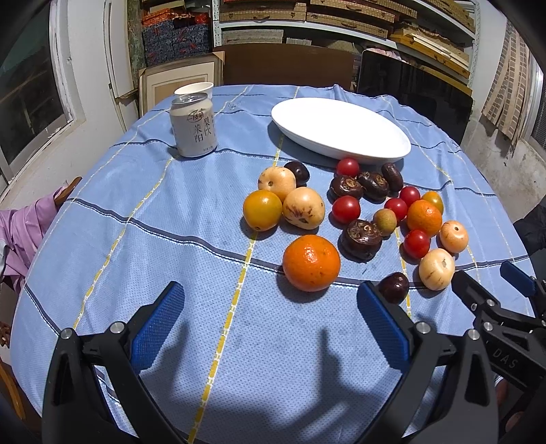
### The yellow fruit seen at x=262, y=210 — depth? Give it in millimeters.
186 millimeters.

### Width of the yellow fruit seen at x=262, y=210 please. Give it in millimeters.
36 millimeters.

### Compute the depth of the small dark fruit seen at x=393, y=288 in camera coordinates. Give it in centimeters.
14.1 centimeters.

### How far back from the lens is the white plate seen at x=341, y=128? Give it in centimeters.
36.0 centimeters.

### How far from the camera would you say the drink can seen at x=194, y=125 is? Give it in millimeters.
248 millimeters.

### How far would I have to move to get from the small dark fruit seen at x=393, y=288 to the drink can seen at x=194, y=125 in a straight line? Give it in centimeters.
29.4 centimeters.

